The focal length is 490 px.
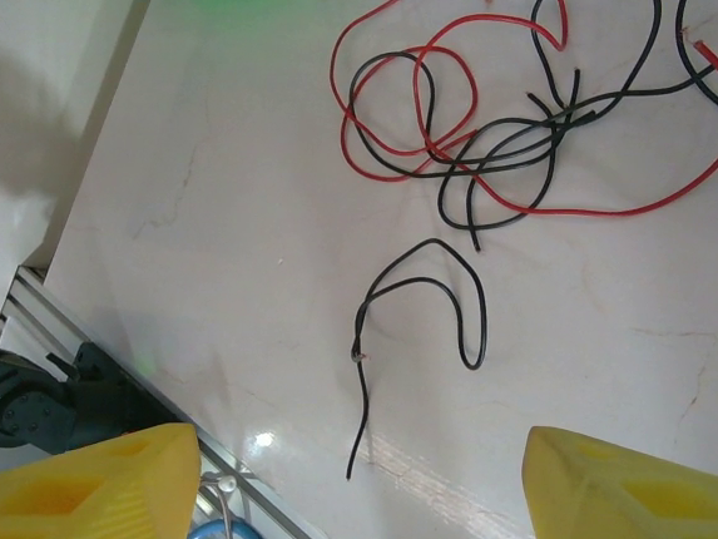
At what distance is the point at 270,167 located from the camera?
444 millimetres

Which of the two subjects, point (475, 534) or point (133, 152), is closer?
point (475, 534)

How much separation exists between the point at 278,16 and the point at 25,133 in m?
0.38

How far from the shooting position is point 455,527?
0.30 metres

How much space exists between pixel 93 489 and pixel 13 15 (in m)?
0.69

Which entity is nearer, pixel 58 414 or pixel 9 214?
pixel 58 414

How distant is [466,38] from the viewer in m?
0.36

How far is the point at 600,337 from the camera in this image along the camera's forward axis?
281 millimetres

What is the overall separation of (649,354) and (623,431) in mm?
45

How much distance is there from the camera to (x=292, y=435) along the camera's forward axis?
14.94 inches

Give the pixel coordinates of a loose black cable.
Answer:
[439, 286]

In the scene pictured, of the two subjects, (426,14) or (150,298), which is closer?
(426,14)

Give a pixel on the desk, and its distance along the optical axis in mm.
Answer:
(207, 223), 475 mm

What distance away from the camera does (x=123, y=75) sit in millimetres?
608

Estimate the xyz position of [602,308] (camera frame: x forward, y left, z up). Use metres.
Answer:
(0.283, -0.140, -0.023)

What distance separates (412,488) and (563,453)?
0.27 metres

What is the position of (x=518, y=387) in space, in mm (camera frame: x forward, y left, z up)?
(299, -97, -72)

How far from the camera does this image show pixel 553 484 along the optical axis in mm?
81

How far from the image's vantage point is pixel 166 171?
0.53 m
